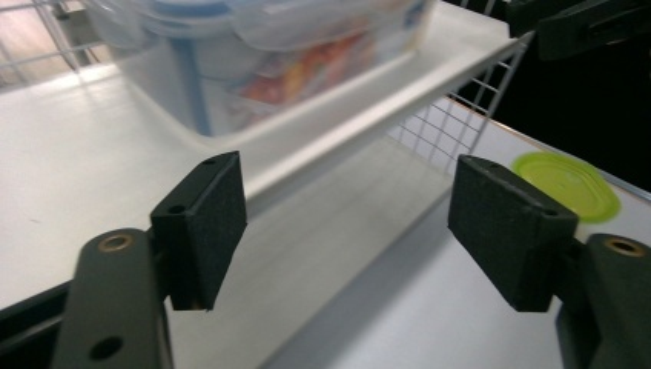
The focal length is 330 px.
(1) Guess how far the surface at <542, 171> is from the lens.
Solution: 42.7 cm
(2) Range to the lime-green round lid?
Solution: 41.3 cm
